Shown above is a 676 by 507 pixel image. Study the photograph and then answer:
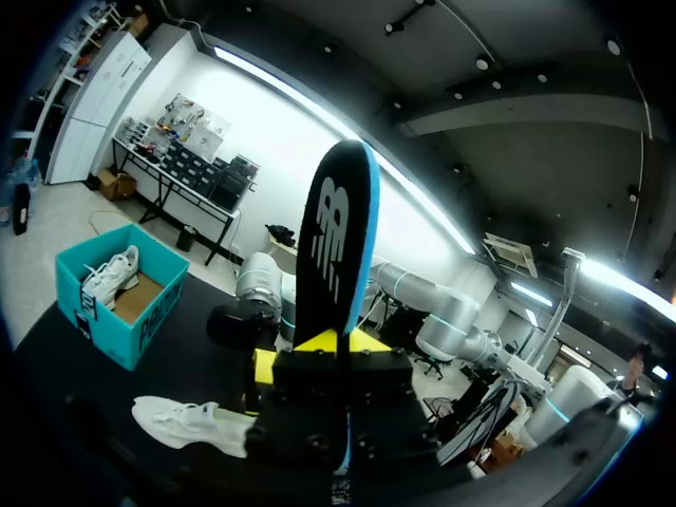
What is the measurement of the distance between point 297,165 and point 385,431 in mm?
3420

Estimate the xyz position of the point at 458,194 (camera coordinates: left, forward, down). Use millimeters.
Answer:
(-2288, 3820, -1053)

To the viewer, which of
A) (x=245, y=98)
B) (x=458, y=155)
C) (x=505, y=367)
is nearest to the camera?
(x=505, y=367)

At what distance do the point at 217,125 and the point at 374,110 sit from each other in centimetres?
243.8

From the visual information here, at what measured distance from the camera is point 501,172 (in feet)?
9.230

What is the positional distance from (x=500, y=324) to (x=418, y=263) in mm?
4063

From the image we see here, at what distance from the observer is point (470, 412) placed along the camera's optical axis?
824 millimetres

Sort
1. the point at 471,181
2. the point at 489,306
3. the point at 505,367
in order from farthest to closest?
the point at 489,306 → the point at 471,181 → the point at 505,367

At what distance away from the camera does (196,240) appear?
2.969m

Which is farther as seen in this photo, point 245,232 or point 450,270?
point 450,270

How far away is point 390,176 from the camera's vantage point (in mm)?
3638

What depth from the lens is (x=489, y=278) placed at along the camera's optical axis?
474.7 centimetres

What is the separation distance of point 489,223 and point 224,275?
17.125 ft

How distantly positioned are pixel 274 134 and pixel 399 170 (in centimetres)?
199.6

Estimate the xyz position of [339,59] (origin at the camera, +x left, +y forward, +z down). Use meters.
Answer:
(0.027, 2.463, -2.862)

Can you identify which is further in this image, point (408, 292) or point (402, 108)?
point (402, 108)

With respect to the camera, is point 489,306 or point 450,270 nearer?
point 450,270

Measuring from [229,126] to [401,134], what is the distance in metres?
2.711

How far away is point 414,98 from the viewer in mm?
2617

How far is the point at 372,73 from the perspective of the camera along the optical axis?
251.8cm

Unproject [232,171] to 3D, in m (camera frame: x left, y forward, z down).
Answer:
(1.394, 2.502, -0.994)

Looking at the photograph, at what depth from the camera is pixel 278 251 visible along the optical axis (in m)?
3.384

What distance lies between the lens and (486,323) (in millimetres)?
5101
